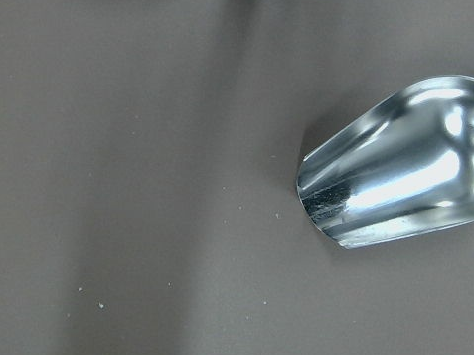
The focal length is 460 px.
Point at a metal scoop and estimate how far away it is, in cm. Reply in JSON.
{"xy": [415, 160], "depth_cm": 31.1}
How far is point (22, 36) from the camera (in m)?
0.34
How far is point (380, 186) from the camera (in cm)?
31.6
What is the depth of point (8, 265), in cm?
33.3
